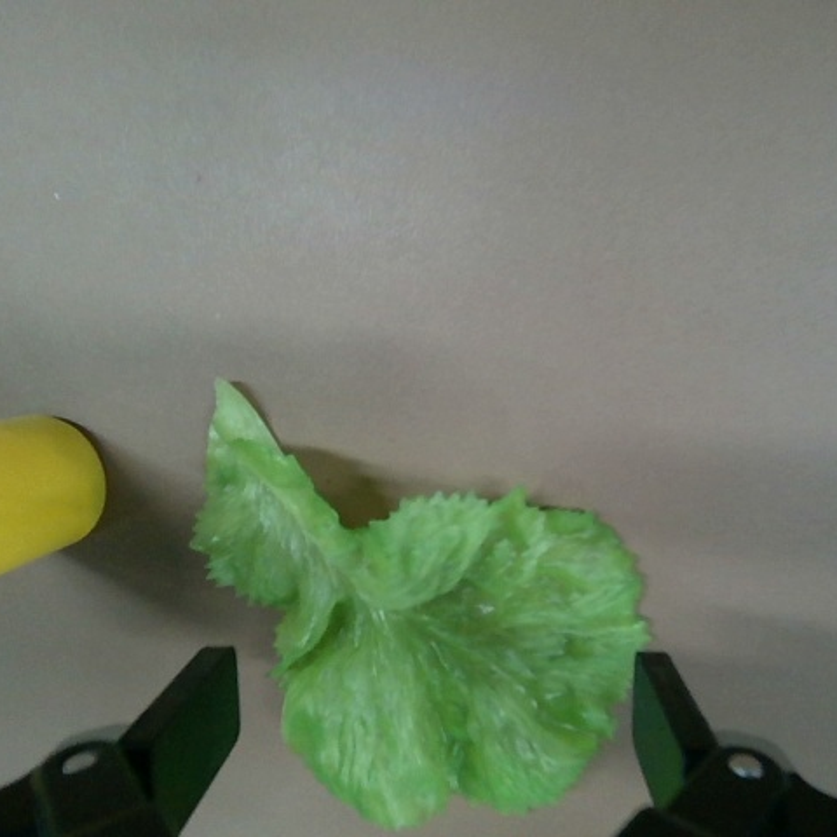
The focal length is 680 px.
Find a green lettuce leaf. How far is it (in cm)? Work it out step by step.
Position in the image: (447, 661)
Opposite edges: (208, 568), (613, 716)
Apparent size = √((613 - 208)² + (716 - 568)²) = 431 px
Actual size ≈ 14.1 cm
Distance = focal length × actual size / apparent size = 680 × 14.1 / 431 = 22.2 cm
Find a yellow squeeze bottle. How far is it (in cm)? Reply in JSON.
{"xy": [0, 506], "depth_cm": 19.1}
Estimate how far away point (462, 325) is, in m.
0.211
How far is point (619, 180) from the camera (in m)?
0.198
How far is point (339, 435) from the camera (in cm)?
22.1
